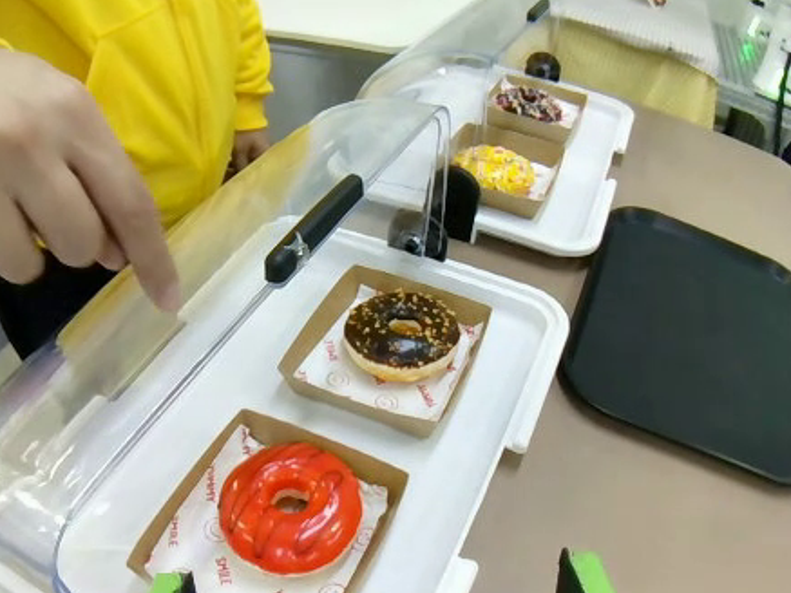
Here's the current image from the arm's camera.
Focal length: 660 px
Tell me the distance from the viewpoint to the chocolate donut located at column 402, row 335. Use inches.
Roughly 20.3 inches
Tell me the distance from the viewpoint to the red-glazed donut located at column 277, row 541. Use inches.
Roughly 15.3 inches
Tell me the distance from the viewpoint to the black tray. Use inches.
Roughly 22.1 inches
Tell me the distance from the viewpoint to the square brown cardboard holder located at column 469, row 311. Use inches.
Roughly 21.8 inches
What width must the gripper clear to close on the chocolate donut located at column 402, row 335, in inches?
Roughly 3.6 inches
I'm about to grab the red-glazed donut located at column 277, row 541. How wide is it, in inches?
Roughly 3.5 inches
